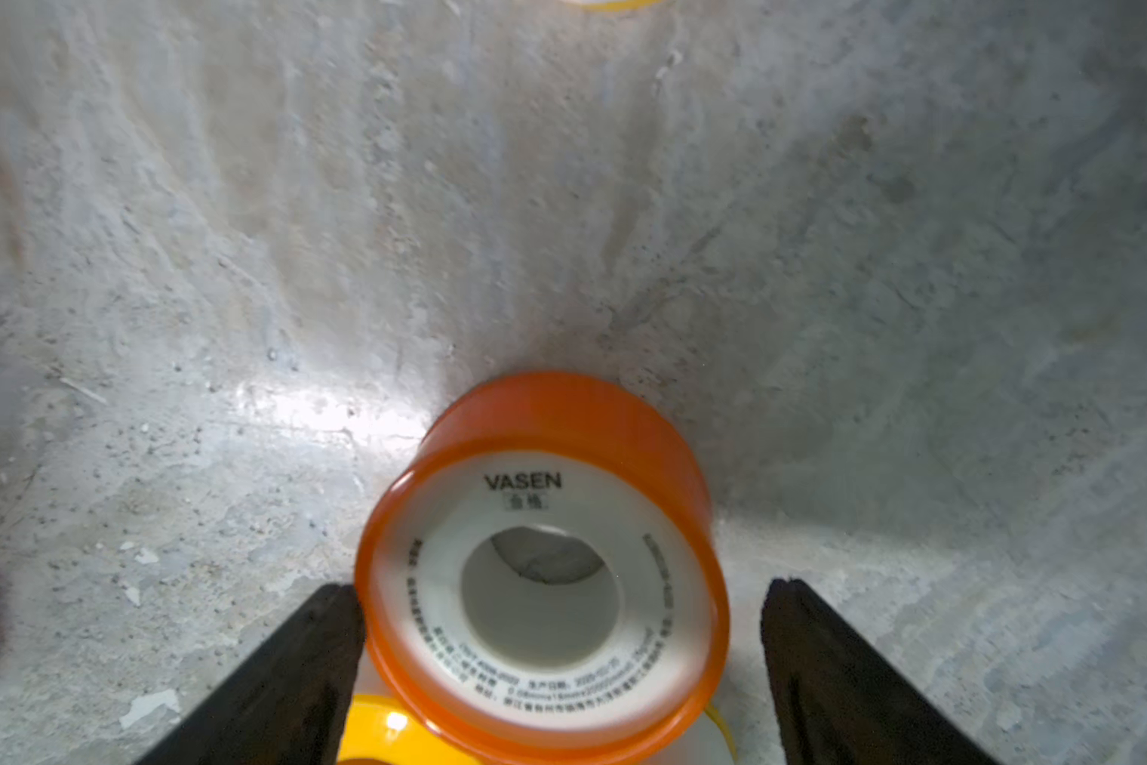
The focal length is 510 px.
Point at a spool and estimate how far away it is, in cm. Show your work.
Pixel: (559, 669)
Edges: (363, 607), (711, 546)
Apparent size = √((711 - 363)² + (607 - 546)²) = 353 px
Physical size ≈ 6.3 cm
Depth = focal length × physical size / apparent size = 510 × 6.3 / 353 = 9.1 cm
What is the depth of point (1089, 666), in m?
0.119
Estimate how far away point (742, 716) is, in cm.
12.8
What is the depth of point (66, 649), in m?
0.134
